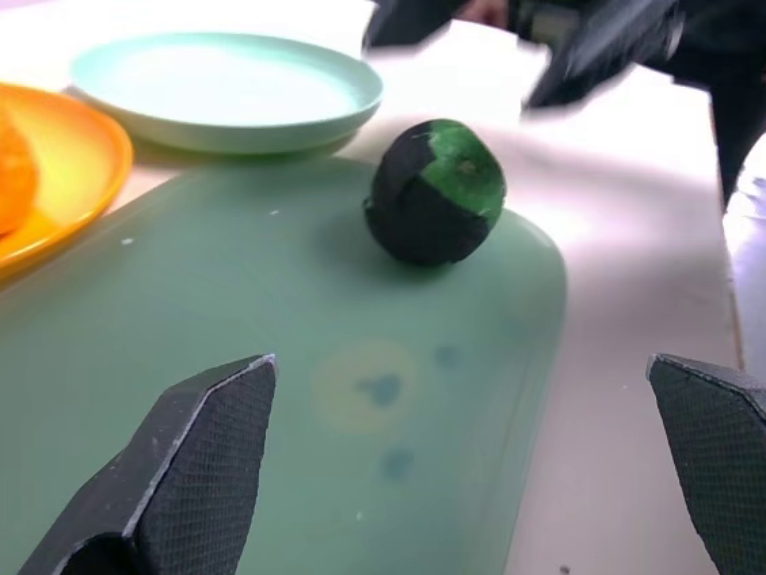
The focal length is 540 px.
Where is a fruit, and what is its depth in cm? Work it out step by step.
Pixel: (434, 190)
Opposite edges: (383, 247), (484, 145)
Span in pixels = √((484 - 383)² + (247 - 145)²) = 144 px
Actual span ≈ 6.1 cm
Distance = focal length × actual span / span in pixels = 540 × 6.1 / 144 = 22.9 cm
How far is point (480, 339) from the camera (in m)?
0.220
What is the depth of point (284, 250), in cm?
24.7
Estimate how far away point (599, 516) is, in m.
0.167
